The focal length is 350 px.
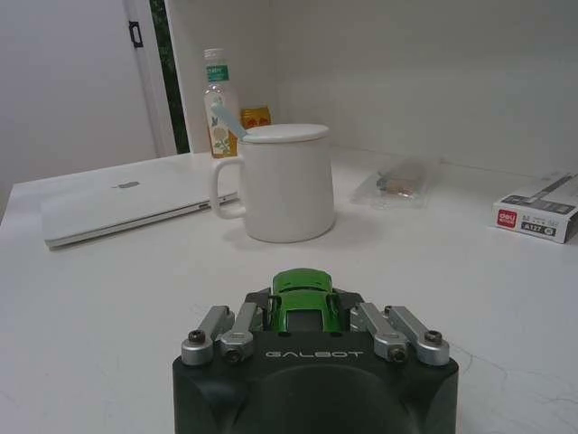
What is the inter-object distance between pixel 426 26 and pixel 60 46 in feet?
5.931

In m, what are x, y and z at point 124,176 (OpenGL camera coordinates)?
(-0.280, 0.076, -0.614)

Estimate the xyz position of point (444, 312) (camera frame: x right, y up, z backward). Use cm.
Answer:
(9.7, -5.6, -21.5)

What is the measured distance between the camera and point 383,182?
1.433 feet

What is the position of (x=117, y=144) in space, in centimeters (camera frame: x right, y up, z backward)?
(-91.0, 41.6, -191.9)

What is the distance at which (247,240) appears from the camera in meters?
0.335

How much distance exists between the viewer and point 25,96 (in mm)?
1652

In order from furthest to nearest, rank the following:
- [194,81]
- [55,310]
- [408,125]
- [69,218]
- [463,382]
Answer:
[194,81], [408,125], [69,218], [55,310], [463,382]

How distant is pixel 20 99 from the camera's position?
1.645 metres

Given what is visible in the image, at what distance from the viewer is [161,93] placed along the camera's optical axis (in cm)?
196.0

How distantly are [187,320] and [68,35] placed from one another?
6.503 feet

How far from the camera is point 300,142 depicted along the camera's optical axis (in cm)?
29.6

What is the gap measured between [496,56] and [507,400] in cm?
44.2

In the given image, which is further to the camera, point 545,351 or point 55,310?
point 55,310

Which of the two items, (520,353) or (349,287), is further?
(349,287)

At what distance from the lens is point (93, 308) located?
0.820 ft

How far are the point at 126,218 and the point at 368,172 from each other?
34.1 cm

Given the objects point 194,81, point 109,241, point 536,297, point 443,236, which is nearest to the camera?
point 536,297

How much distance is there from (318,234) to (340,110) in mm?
453

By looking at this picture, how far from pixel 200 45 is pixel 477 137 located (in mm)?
572

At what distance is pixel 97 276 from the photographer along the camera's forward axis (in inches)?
11.60

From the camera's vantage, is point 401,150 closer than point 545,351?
No

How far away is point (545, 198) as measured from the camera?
31.1cm
